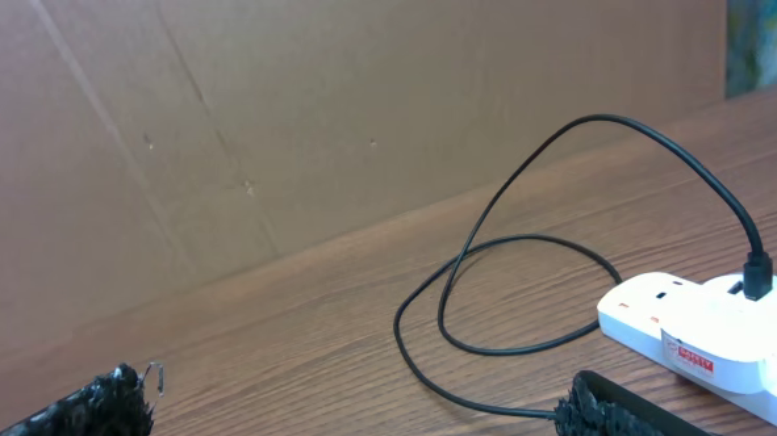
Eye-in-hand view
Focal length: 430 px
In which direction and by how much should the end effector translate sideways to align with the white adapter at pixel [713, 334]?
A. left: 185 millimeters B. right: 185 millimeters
B
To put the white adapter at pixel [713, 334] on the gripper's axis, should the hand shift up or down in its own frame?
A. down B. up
A
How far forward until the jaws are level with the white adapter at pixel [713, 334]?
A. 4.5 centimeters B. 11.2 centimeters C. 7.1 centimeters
B
